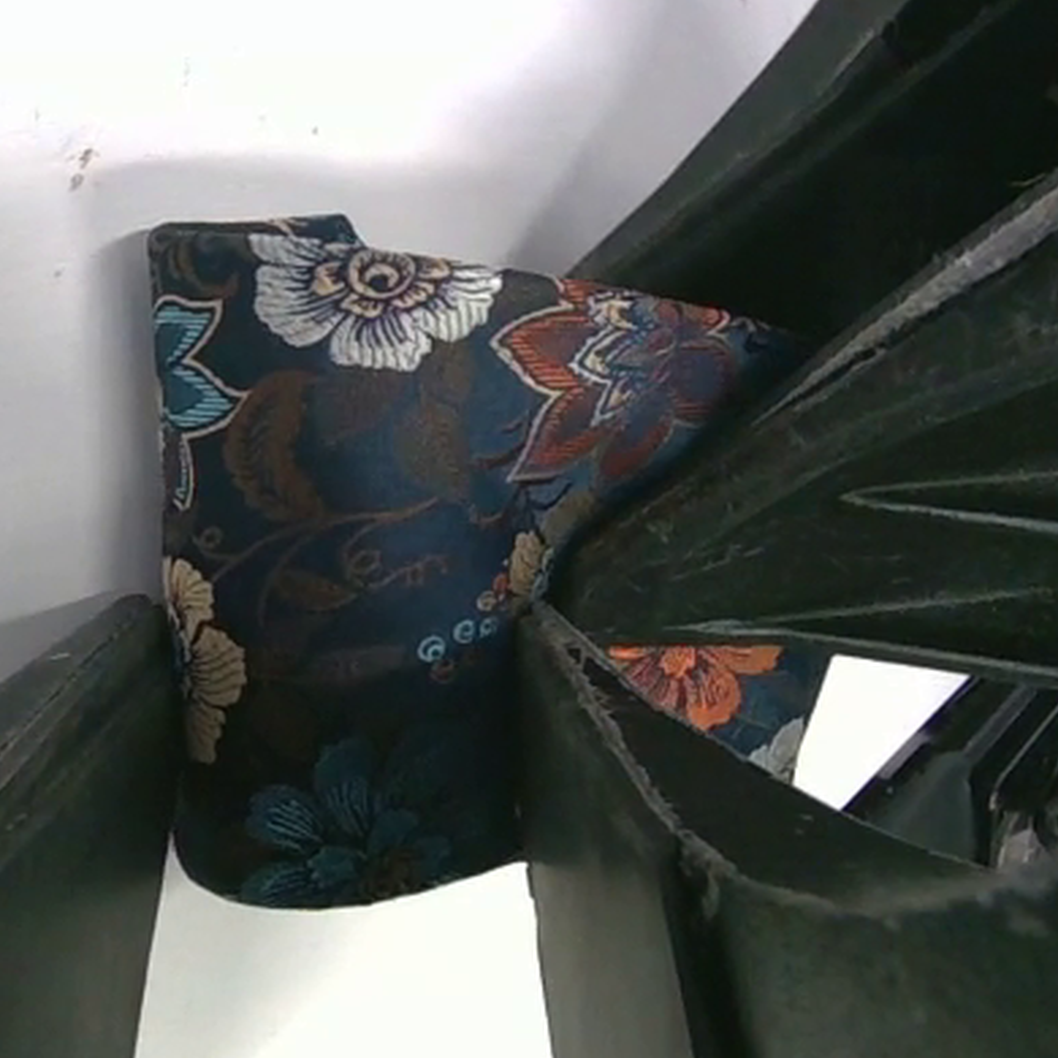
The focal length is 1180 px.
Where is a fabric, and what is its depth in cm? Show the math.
Pixel: (421, 405)
Edges: (471, 268), (496, 864)
Size in the image = √((496 − 471)² + (864 − 268)²) = 597 px
Physical size ≈ 7.0 cm
Distance from the camera = focal length × physical size ÷ size in the image = 1180 × 7.0 ÷ 597 = 13.8 cm
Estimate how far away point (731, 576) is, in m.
0.143
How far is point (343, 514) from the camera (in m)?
0.127
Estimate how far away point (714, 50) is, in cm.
22.7
